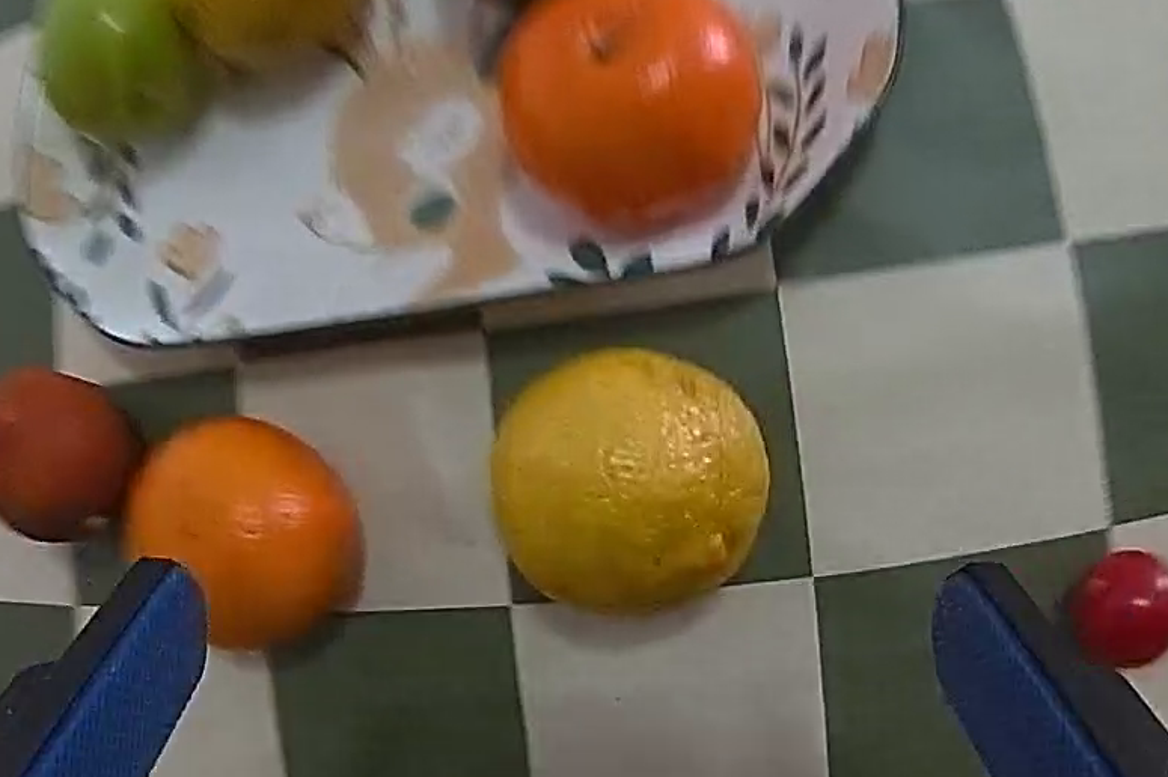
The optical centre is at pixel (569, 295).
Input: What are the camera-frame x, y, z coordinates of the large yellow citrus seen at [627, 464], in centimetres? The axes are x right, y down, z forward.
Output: (1.2, 3.2, 18.2)
